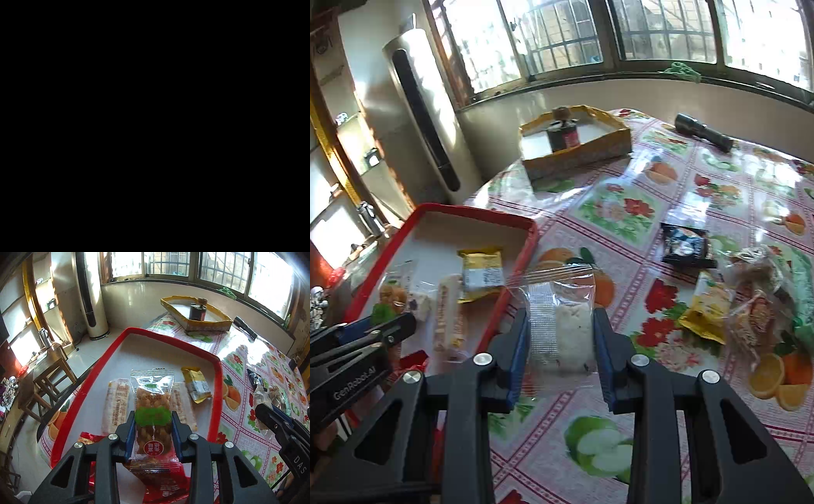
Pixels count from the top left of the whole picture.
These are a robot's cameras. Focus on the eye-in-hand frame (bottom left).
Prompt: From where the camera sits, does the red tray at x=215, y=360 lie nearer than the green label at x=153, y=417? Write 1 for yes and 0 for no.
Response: 0

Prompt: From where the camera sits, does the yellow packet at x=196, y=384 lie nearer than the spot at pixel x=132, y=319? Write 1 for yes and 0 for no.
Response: 1

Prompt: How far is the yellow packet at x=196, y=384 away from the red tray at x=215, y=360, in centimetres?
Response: 8.2cm.

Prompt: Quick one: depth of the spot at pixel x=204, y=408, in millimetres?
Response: 179mm.

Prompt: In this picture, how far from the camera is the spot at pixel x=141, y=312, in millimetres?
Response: 1445mm.

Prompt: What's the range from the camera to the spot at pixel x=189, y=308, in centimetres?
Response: 45.0cm.

